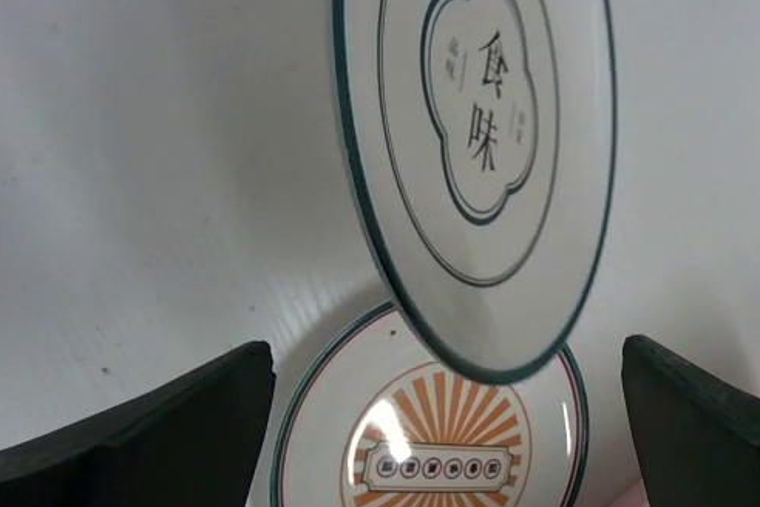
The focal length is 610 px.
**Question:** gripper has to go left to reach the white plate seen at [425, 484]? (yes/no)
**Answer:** Yes.

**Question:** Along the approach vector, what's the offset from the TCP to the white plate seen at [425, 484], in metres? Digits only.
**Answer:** 0.039

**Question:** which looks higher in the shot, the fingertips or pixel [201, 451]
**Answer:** The fingertips.

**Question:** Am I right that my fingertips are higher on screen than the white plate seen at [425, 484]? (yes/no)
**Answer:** Yes.

